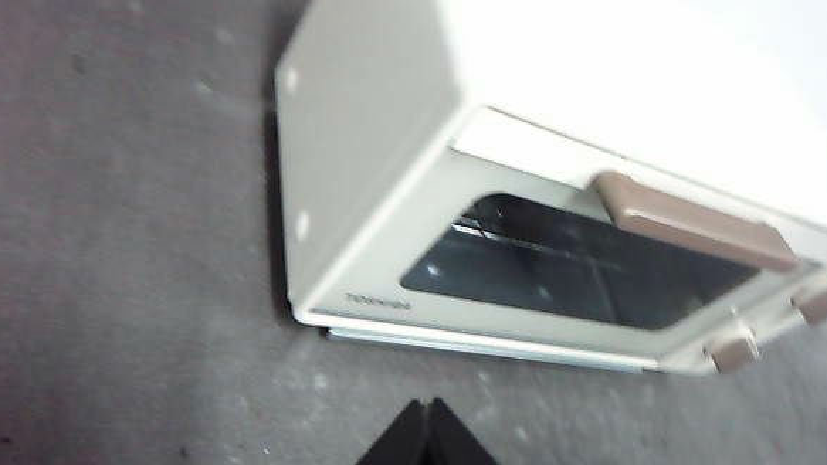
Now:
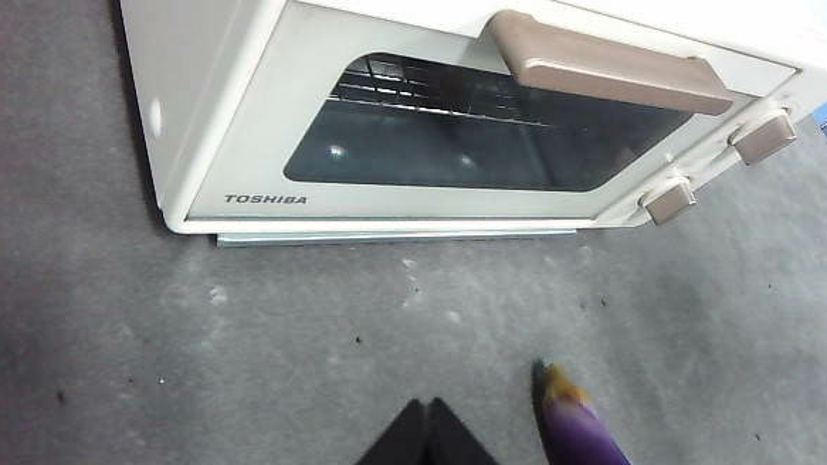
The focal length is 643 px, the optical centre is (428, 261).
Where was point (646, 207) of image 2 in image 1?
[710, 354]
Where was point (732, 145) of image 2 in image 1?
[795, 305]
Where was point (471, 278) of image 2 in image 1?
[540, 400]
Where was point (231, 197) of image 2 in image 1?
[351, 297]
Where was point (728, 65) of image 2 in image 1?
[795, 233]
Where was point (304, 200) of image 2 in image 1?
[407, 307]
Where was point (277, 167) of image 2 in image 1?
[394, 276]
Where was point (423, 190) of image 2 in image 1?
[509, 311]
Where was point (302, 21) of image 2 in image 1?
[451, 164]
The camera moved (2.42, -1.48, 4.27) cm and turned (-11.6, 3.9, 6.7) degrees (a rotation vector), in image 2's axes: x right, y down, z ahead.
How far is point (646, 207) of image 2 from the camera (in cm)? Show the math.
Match in image 1: (710, 354)
Lens distortion: small
Without the rotation = (710, 354) rotated by (11.6, -3.9, -6.7) degrees = (659, 193)
Shift in y = 193 - 207 = -14 px
Pixels from centre = 193 - 261 = -68 px
Depth = (focal length * move down - pixels from centre * move ahead) / shift = (643 * (-1.48) - (-68) * 4.27) / (-14) = (-951.64 - (-290.36)) / (-14) = -661.28 / (-14) = 47.2 cm
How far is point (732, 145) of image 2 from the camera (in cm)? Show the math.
Match in image 1: (795, 305)
Lens distortion: small
Without the rotation = (795, 305) rotated by (11.6, -3.9, -6.7) degrees = (738, 135)
Shift in y = 135 - 145 = -10 px
Pixels from centre = 135 - 261 = -126 px
Depth = (focal length * move down - pixels from centre * move ahead) / shift = (643 * (-1.48) - (-126) * 4.27) / (-10) = (-951.64 - (-538.02)) / (-10) = -413.62 / (-10) = 41.4 cm
